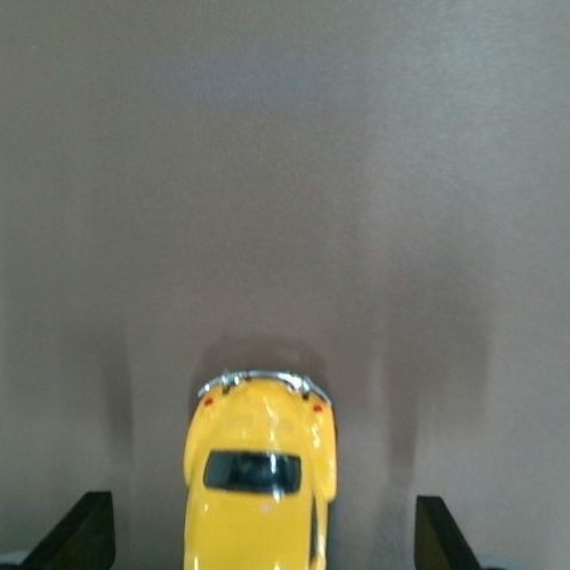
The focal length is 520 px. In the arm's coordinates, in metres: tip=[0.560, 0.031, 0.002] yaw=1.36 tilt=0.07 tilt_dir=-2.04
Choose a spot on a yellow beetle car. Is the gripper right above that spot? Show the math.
Yellow beetle car: pixel (256, 524)
Spot straight below the gripper: (269, 506)
Gap right in the image ≈ 0.000 m
Gap up in the image ≈ 0.009 m (as if seen from straight overhead; perspective puts the point's pixel below the landing spot)
Image right, in the arm's axes = (cos(yaw), sin(yaw)) = (cos(1.36), sin(1.36)) = (0.209, 0.978)
Image up, in the arm's axes = (-sin(yaw), cos(yaw)) = (-0.978, 0.209)
Move = gap right × image right + gap up × image up = 0.000 × (0.209, 0.978) + 0.009 × (-0.978, 0.209) = (-0.009, 0.002) m
Target = tip + move = (0.560, 0.031) + (-0.009, 0.002) = (0.551, 0.033) m
Length of the move = √((-0.009)² + 0.002²) = 0.009 m
Lined up (within 0.02 m)? 0.009 < 0.02, so yes
